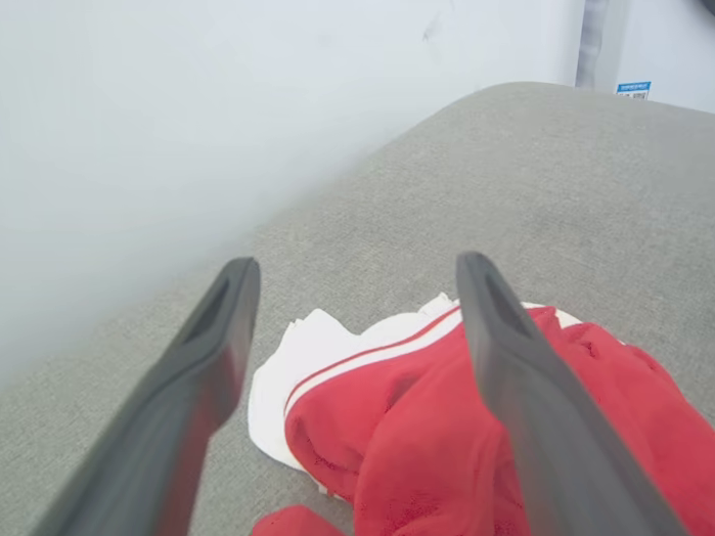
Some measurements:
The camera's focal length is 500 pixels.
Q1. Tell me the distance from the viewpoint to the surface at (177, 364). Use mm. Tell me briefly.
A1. Roughly 80mm.

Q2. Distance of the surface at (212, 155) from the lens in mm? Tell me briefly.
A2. The depth is 564mm.

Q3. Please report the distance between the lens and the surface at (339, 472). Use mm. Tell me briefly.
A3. Approximately 222mm.

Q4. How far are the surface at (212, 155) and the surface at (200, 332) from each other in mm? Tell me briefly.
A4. Estimated: 513mm.

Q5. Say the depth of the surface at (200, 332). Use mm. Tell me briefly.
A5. Close to 88mm.

